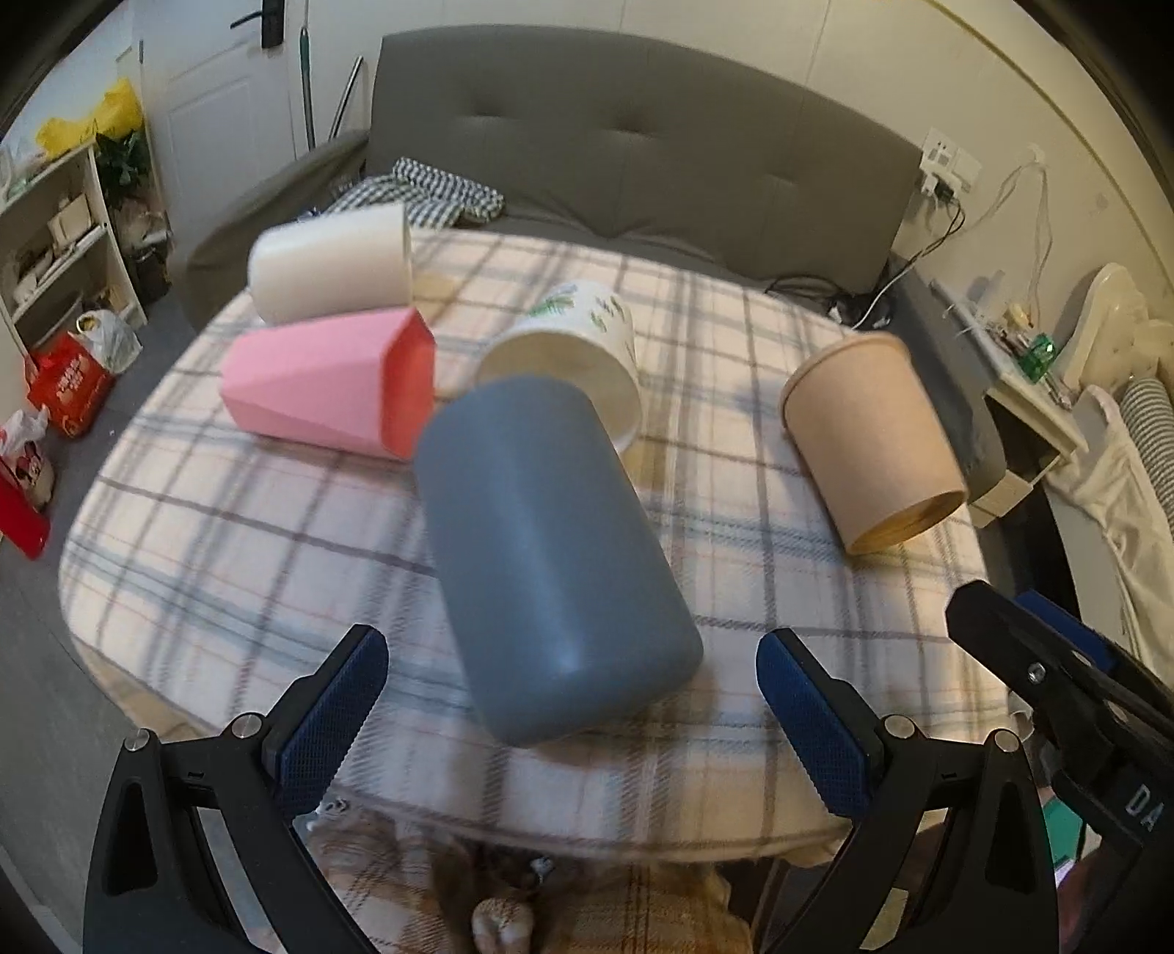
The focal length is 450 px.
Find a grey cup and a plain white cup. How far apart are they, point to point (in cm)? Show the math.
Grey cup: at (547, 552), depth ≈ 11.4 cm
Plain white cup: at (331, 266), depth ≈ 20.9 cm
Difference across the image ≈ 20.0 cm
Depth difference = 20.9 - 11.4 = 9.5 cm
Total distance = √(difference across the image² + depth difference²) = √(20.0² + 9.5²) = 22.1 cm
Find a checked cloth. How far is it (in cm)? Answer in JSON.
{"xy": [433, 194], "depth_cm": 73.6}
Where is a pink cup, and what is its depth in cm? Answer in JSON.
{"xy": [331, 382], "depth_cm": 15.4}
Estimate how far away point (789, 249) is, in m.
0.725
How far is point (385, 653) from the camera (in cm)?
10.2
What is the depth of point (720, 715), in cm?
15.5
